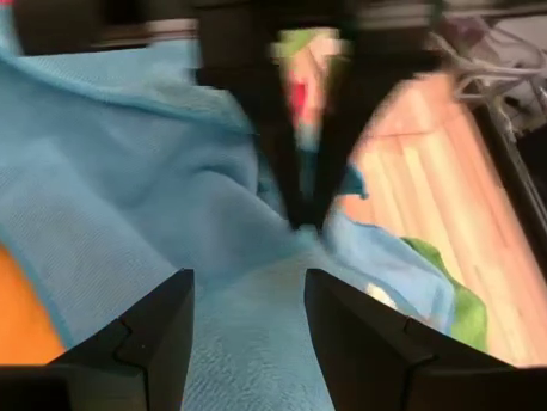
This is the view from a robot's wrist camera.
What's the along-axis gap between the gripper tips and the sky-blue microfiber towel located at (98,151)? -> Roughly 11.0 centimeters.
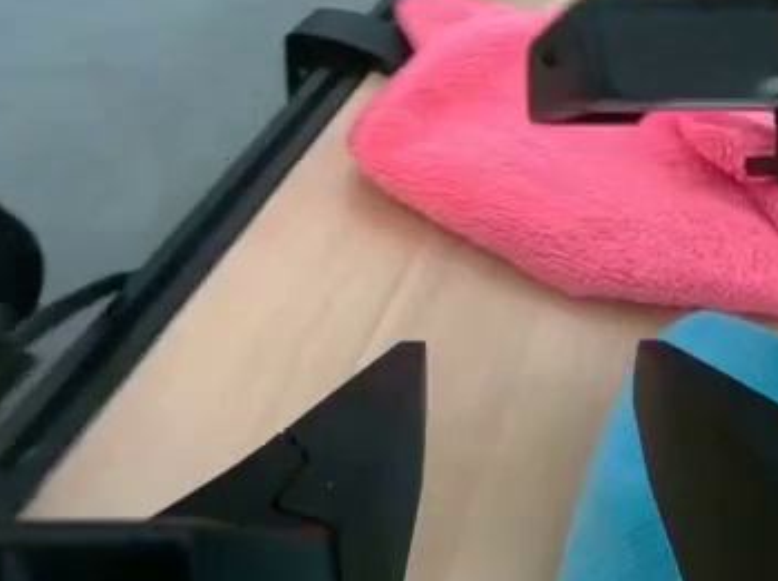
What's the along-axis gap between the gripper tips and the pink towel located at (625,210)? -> Roughly 14.8 centimeters.
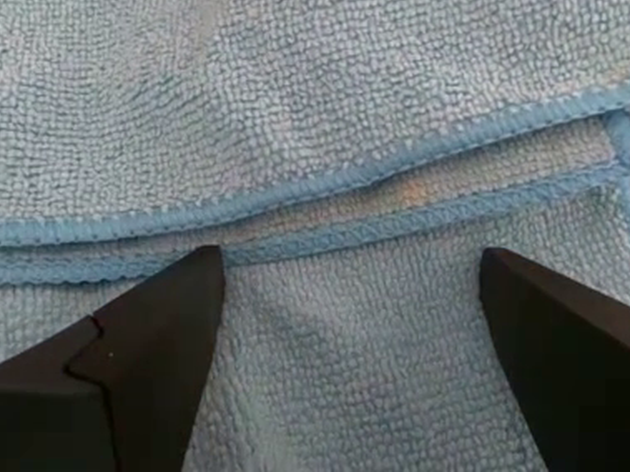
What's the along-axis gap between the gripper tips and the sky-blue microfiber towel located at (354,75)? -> Roughly 0.9 centimeters.
